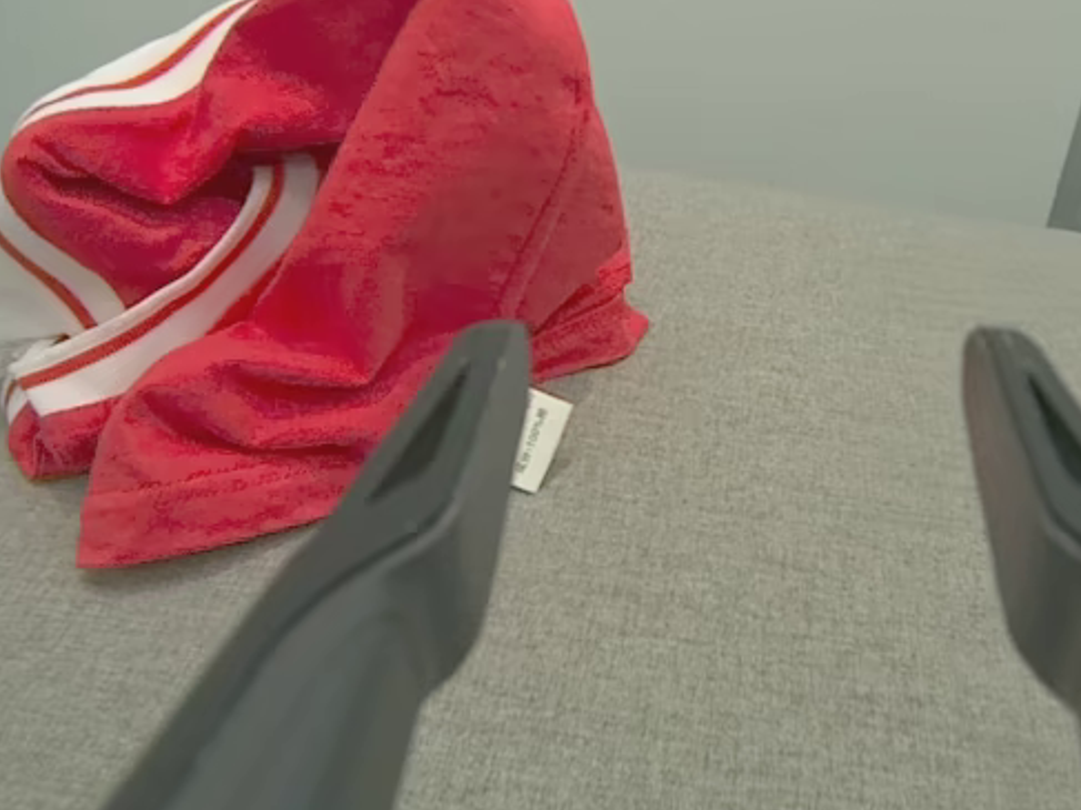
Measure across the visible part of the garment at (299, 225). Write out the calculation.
Real size ≈ 16.6 cm
Edge pixels: (2, 383), (587, 74)
Size in pixels = √((587 - 2)² + (383 - 74)²) = 662 px
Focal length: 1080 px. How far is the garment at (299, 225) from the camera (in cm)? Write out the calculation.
Distance from the camera = focal length × real size / size in pixels = 1080 × 16.6 / 662 = 27.1 cm
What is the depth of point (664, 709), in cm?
23.9
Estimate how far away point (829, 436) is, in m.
0.322
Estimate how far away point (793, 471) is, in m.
0.308
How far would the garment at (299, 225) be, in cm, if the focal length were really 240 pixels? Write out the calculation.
Distance from the camera = focal length × real size / size in pixels = 240 × 16.6 / 662 = 6.0 cm
